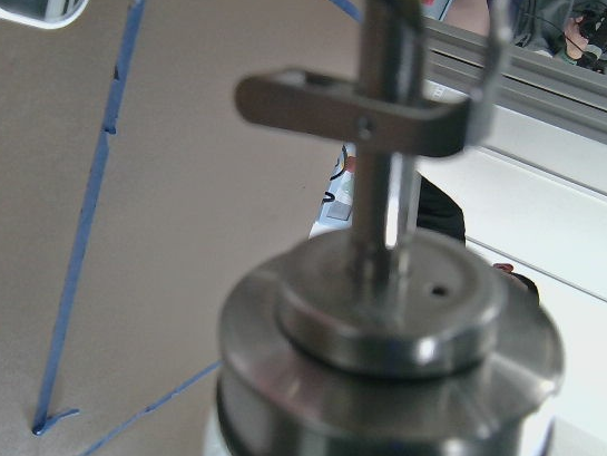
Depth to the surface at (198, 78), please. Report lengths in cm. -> 33.6 centimeters or so.
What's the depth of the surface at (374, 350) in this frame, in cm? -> I'd say 12.0 centimeters.
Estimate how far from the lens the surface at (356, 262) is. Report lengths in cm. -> Maybe 14.0 centimeters.
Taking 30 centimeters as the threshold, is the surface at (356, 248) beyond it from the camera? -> No.
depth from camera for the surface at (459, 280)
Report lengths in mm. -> Depth: 142 millimeters.
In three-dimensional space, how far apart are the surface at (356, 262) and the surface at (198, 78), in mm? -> Just about 237 millimeters.
